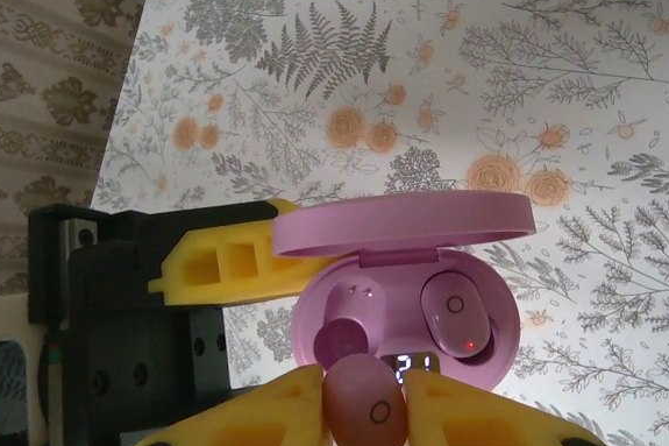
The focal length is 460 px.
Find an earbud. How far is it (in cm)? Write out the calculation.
Location: (457, 321)
Edges: (441, 273), (470, 355)
Apparent span = √((470 - 441)² + (355 - 273)²) = 87 px
Actual span ≈ 2.1 cm
Distance = focal length · actual span / apparent span = 460 · 2.1 / 87 = 11.1 cm
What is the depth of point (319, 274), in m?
0.121
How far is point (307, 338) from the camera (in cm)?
12.1
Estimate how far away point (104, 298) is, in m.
0.125
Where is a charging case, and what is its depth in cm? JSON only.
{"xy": [362, 304], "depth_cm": 11.7}
